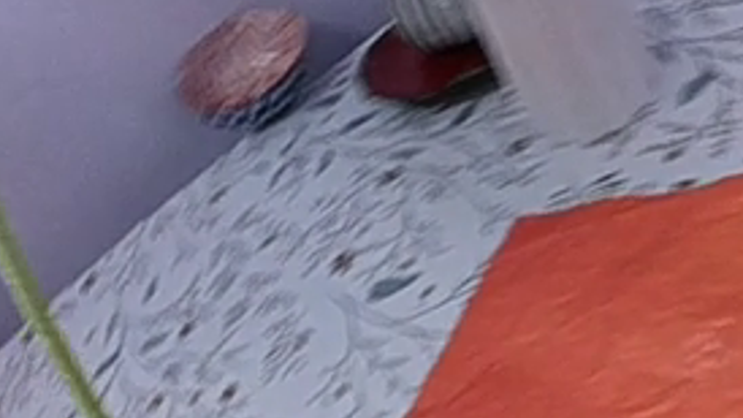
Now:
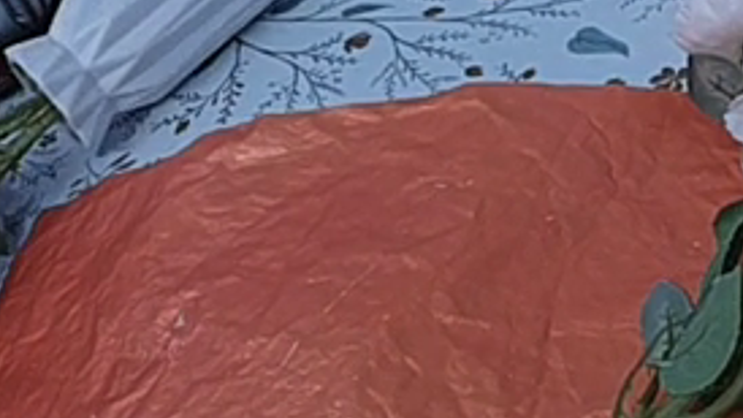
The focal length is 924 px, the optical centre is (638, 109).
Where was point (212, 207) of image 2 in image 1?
[741, 242]
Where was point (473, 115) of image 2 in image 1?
out of view
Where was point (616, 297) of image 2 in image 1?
out of view
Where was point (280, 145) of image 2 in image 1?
out of view
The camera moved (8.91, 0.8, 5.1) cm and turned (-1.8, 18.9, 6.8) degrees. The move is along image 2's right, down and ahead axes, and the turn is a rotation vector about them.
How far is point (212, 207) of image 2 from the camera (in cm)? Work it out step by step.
Match in image 1: (741, 242)
Lens distortion: too large to triangulate
Depth by eye ≈ 34.1 cm
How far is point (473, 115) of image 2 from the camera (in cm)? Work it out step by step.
Match in image 1: out of view, so can't triangulate
Depth by eye ≈ 34.5 cm
